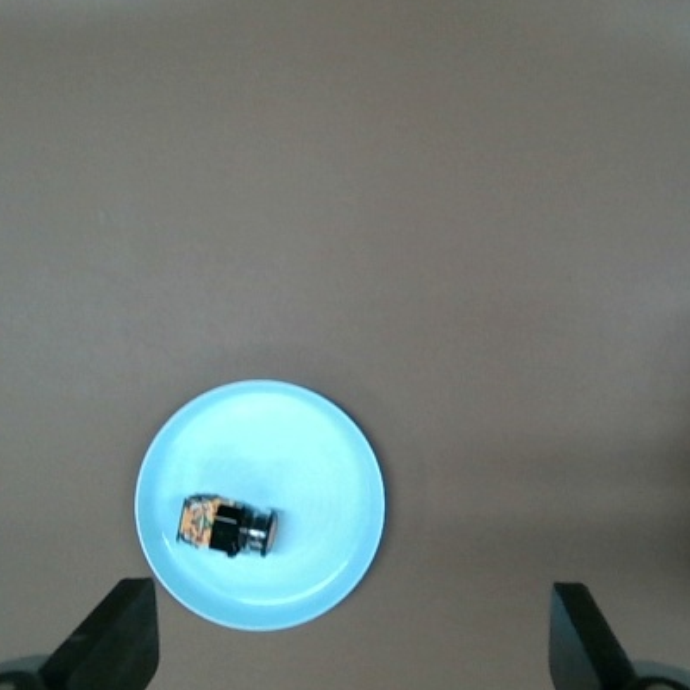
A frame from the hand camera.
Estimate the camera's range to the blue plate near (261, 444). 516 millimeters.
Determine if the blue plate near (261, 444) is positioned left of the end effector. Yes.
